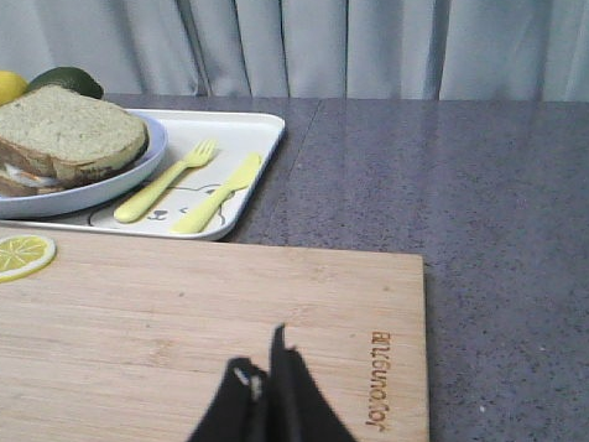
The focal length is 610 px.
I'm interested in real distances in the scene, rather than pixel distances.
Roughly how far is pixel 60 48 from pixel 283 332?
61.7cm

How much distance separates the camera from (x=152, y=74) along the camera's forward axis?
785 mm

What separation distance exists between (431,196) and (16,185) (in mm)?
344

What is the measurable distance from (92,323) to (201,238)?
11.5 centimetres

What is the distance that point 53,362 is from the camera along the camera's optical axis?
327mm

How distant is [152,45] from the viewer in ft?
2.496

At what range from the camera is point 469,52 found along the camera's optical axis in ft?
2.312

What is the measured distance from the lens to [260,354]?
0.331m

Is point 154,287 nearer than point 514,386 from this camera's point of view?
No

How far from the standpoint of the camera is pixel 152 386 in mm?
310

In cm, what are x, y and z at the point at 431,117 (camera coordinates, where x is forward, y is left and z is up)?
(69.0, -15.0, 11.5)

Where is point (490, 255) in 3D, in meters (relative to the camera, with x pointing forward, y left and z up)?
(0.444, -0.138, -0.025)

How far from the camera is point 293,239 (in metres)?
0.467

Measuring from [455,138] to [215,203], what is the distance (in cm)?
27.2

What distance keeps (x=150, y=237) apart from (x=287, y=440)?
38.0cm

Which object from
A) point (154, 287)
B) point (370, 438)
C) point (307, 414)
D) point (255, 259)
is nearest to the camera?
point (307, 414)

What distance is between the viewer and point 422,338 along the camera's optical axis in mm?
340

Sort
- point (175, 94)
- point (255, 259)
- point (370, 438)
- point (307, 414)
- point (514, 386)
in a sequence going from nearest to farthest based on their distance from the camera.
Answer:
point (307, 414), point (370, 438), point (514, 386), point (255, 259), point (175, 94)

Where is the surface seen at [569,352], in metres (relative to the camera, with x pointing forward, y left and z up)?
(0.355, -0.154, -0.074)

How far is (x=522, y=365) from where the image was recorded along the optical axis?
1.132 ft

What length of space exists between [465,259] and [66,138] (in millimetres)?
330

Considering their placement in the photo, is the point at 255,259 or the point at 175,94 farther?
the point at 175,94
